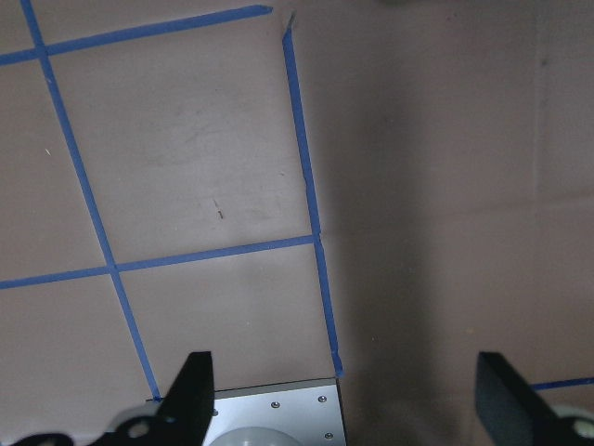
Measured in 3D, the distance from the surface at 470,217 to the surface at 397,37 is 20.6 cm.
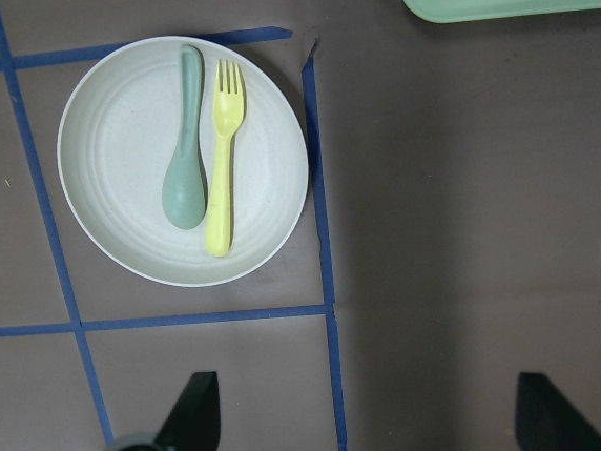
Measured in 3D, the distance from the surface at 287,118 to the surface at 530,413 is 30.9 cm.
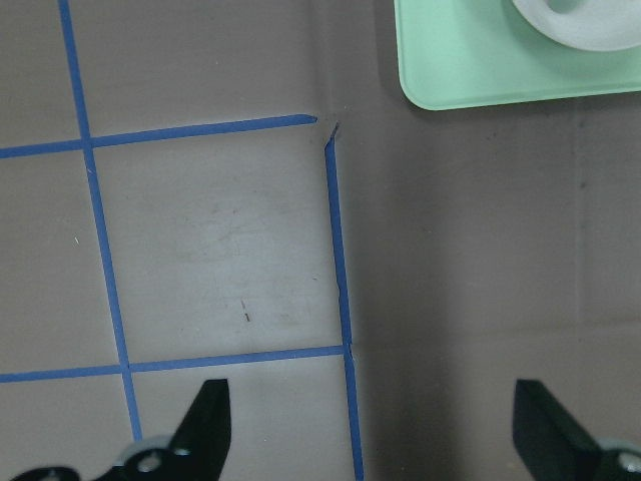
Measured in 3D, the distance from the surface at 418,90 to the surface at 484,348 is 27.3 cm.
